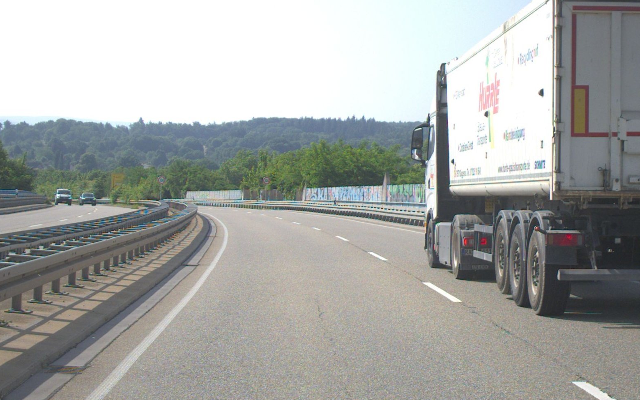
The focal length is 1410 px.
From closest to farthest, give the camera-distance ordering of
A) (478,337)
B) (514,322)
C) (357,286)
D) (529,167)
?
(478,337)
(514,322)
(529,167)
(357,286)

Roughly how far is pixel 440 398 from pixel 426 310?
745 centimetres

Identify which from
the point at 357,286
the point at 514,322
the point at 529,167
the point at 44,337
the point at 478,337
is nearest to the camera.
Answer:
the point at 44,337

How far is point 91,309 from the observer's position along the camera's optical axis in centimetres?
1612

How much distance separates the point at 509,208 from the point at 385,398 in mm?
12592

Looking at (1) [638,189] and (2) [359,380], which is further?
(1) [638,189]

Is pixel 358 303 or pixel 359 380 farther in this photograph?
pixel 358 303

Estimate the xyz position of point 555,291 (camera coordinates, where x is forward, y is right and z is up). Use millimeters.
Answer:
(15664, 2626, -1016)

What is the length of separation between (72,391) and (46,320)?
423cm

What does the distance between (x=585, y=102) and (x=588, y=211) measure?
116 inches

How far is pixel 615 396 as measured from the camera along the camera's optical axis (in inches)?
411

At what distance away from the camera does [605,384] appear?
36.3 feet

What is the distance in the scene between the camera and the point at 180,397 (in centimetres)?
1021

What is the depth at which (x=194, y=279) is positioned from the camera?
77.0 feet

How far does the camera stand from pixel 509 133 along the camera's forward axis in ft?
63.8

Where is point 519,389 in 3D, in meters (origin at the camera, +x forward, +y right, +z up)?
(10.74, 1.52, -1.43)

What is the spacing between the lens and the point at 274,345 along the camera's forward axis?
1364 centimetres

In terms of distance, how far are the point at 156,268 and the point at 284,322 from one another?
873cm

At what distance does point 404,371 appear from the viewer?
11.8m

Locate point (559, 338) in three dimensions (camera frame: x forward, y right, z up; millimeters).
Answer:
(14494, 2470, -1416)

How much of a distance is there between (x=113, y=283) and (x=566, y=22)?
316 inches

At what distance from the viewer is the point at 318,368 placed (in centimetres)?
1198

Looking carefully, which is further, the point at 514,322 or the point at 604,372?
the point at 514,322
